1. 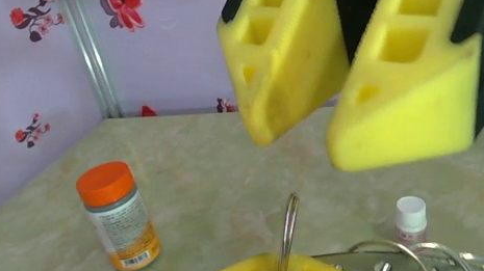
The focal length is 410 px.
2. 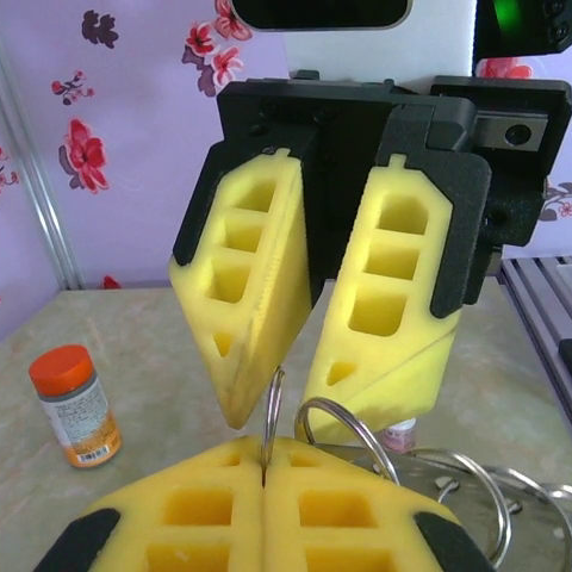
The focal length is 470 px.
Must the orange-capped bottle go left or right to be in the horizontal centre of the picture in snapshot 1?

right

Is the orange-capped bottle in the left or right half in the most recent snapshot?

left

